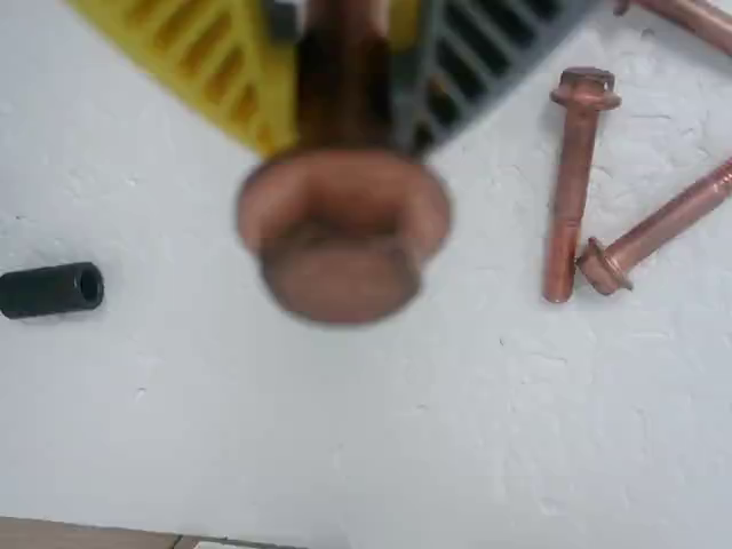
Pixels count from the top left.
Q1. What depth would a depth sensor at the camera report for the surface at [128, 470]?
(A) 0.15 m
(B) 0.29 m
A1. B

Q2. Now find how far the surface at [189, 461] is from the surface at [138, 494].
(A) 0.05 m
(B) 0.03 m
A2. B

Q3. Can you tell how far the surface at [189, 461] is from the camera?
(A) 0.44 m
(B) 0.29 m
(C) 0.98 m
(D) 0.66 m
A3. B

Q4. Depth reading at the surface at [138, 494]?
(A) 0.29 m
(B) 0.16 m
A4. A

